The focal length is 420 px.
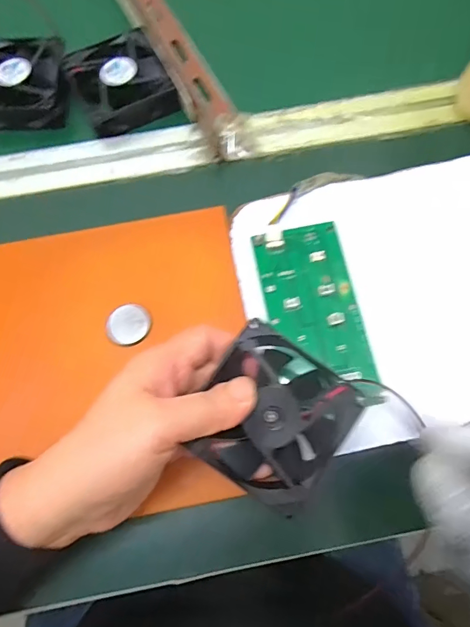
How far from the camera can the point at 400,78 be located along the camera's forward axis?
0.536m

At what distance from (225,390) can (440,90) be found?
33.3cm

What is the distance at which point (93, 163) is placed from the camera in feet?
1.167

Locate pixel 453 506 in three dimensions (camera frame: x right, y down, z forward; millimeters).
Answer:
(78, 69, 149)

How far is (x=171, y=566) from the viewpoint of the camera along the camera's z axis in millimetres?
293

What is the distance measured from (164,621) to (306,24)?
2.041ft

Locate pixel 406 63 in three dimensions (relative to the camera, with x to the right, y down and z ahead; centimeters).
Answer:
(21.7, -31.6, 52.7)

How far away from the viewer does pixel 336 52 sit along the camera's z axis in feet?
1.724

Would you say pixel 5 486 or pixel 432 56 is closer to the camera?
pixel 5 486

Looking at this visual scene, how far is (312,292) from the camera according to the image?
0.971 feet

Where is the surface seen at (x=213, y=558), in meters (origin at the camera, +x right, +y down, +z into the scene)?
(-0.016, 0.180, 0.305)

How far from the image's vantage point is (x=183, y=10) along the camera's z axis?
47.0cm

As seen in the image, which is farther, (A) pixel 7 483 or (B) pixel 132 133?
(B) pixel 132 133

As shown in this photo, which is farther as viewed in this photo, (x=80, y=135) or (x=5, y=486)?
(x=80, y=135)

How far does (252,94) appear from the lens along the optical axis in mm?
534

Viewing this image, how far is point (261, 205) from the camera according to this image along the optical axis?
319mm

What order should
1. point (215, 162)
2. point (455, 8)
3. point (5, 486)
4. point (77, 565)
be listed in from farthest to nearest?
point (455, 8) → point (215, 162) → point (77, 565) → point (5, 486)

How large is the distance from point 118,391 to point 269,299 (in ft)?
0.427

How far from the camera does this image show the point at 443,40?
0.508 metres

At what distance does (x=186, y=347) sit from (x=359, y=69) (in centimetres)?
48.5

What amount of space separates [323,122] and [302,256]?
0.465 feet

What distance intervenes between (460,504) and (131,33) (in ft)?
1.385

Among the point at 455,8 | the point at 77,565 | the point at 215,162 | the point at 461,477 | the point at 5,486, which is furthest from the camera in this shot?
the point at 455,8
